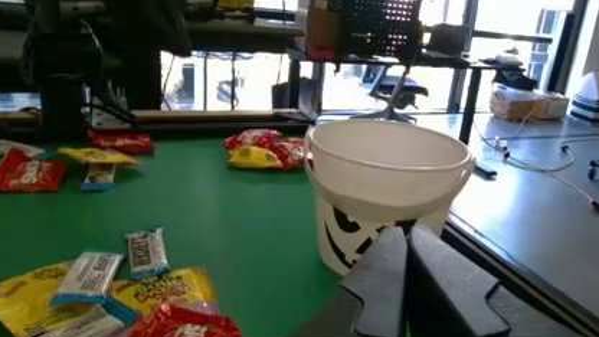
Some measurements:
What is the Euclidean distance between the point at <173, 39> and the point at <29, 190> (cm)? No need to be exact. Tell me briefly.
Somewhere around 23 cm.
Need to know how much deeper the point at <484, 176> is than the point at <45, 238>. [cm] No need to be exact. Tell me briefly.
Something like 264 cm.
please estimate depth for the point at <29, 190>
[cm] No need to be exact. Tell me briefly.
That's 54 cm.
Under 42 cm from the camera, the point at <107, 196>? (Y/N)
N
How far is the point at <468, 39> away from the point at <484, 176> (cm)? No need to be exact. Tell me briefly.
The distance is about 93 cm.
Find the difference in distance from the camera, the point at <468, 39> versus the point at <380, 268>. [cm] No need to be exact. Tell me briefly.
Just about 284 cm.
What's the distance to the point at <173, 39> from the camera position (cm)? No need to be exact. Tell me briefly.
49 cm or so.
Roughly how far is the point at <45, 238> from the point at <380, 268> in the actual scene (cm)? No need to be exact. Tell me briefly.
Close to 45 cm.
